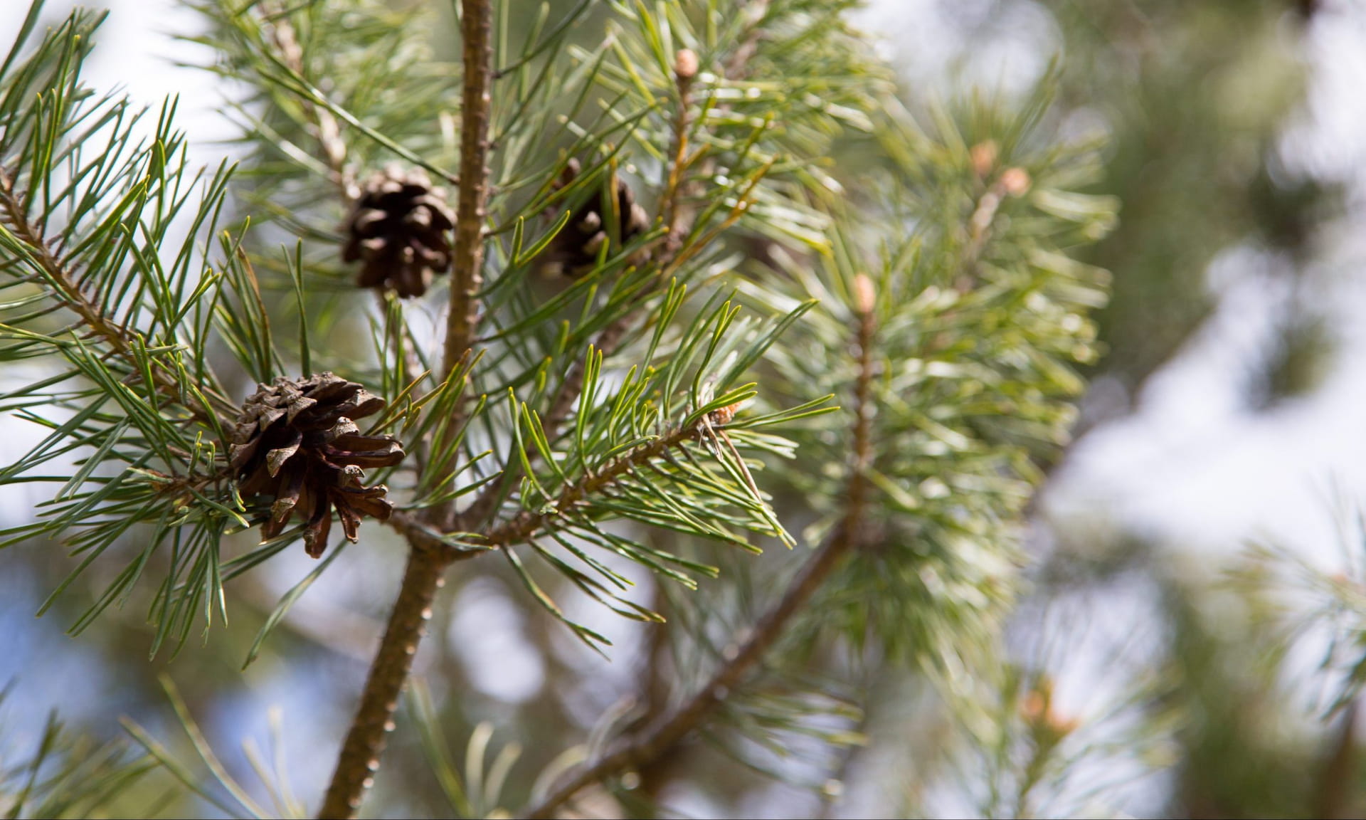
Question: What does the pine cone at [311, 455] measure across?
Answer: Roughly 44mm.

